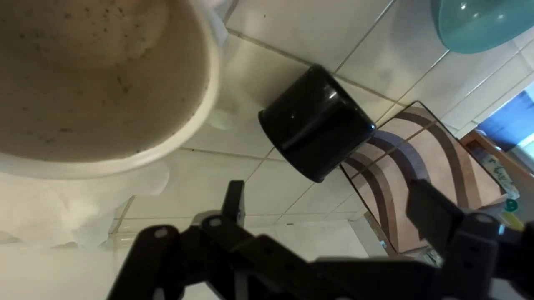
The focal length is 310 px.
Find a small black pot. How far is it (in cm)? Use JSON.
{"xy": [317, 124], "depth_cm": 20.7}
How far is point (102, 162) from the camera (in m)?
0.11
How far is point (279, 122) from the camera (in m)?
0.22
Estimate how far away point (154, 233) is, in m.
0.11
